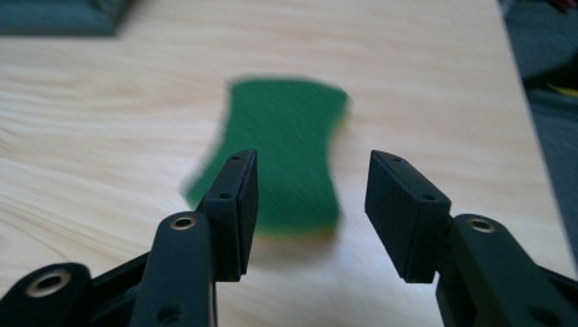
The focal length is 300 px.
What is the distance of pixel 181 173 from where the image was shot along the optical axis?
18.0cm

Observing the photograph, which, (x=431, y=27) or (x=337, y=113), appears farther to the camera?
(x=431, y=27)

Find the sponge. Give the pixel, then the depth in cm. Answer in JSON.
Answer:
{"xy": [289, 146], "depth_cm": 15.4}

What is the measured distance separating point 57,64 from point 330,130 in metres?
0.253

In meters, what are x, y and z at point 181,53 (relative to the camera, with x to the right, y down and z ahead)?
(-0.094, -0.096, 0.259)

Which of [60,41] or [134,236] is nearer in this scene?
[134,236]

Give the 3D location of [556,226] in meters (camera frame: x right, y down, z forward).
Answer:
(0.138, 0.033, 0.151)

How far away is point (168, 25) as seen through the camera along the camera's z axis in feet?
0.957

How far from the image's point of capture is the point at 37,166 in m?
0.188

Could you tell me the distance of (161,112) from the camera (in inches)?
8.42

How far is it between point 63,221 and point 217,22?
0.722 ft

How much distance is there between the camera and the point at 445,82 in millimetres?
223

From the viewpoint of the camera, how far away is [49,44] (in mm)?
278

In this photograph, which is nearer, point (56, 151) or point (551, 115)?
point (56, 151)

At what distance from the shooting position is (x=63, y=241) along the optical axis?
15.5cm

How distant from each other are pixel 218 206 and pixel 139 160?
0.450ft

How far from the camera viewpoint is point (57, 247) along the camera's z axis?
15.4 centimetres

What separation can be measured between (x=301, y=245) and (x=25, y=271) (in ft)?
0.455
